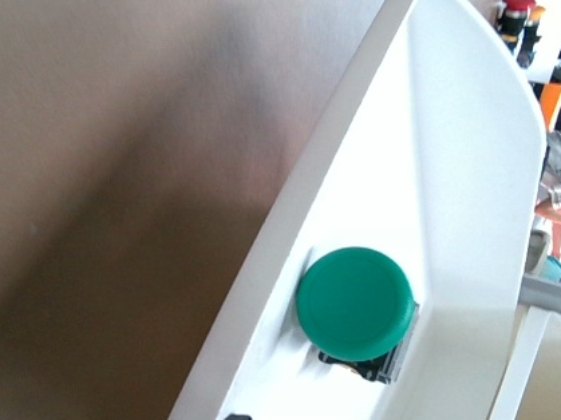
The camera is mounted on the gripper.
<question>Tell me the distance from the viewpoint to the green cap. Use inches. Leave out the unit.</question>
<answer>7.3</answer>
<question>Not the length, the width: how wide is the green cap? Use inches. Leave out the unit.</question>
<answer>1.6</answer>
